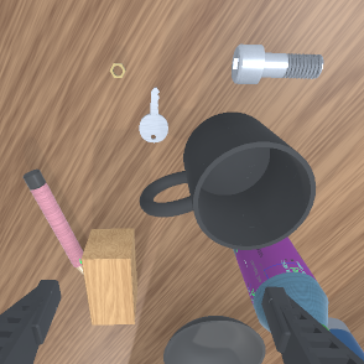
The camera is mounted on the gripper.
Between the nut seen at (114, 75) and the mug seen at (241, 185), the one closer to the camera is the nut.
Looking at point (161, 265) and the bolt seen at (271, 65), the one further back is point (161, 265).
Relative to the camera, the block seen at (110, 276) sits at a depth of 24.2 cm.
